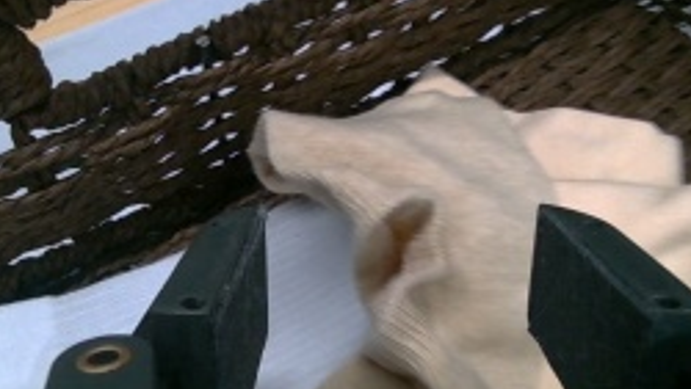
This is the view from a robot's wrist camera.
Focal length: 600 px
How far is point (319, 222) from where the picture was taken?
18.2 cm
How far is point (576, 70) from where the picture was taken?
23.5 cm
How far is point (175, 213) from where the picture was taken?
19.2 cm
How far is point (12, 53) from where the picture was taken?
12.9 cm
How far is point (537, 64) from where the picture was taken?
23.7 cm
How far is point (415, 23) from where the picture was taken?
19.6 cm
